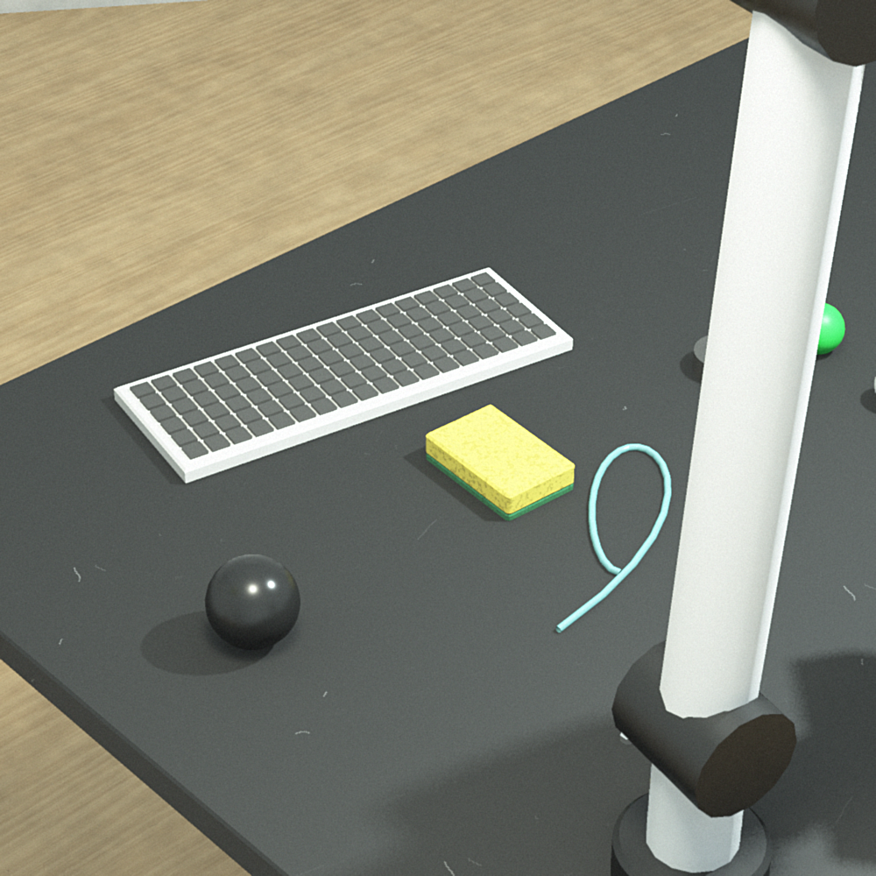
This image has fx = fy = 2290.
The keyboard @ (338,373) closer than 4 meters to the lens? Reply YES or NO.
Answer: YES.
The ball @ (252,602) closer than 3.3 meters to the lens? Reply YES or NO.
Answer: YES.
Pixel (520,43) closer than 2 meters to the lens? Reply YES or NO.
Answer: NO.
